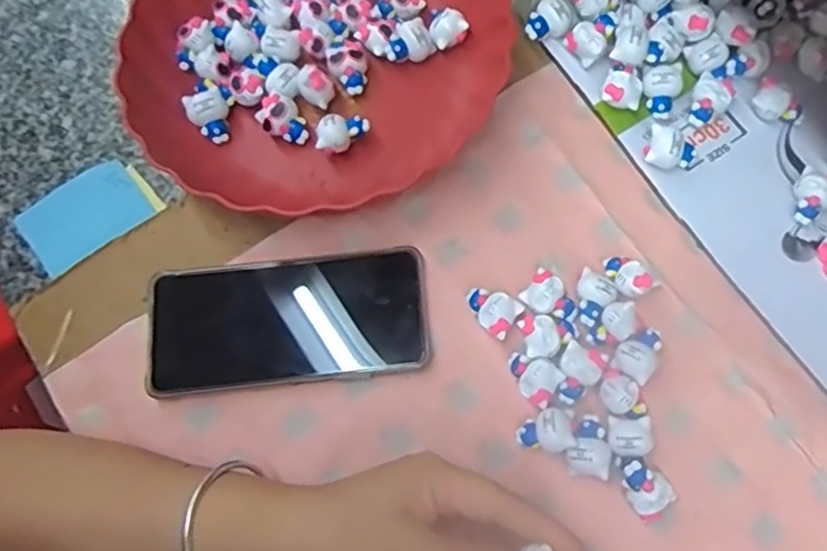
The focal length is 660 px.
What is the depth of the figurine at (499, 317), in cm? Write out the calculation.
Edge pixels: (469, 291), (515, 324)
Physical size ~ 3.5 cm
Size in the image = sqrt((515 - 469)**2 + (324 - 291)**2) = 57 px
Distance from the camera = focal length * physical size / size in the image = 660 * 3.5 / 57 = 40.5 cm
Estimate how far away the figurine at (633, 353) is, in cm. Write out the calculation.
Edge pixels: (655, 329), (625, 374)
Physical size ~ 3.3 cm
Size in the image = sqrt((655 - 625)**2 + (374 - 329)**2) = 54 px
Distance from the camera = focal length * physical size / size in the image = 660 * 3.3 / 54 = 40.3 cm
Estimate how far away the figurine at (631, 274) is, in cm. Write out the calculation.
Edge pixels: (611, 256), (643, 295)
Physical size ~ 3.1 cm
Size in the image = sqrt((643 - 611)**2 + (295 - 256)**2) = 50 px
Distance from the camera = focal length * physical size / size in the image = 660 * 3.1 / 50 = 40.9 cm
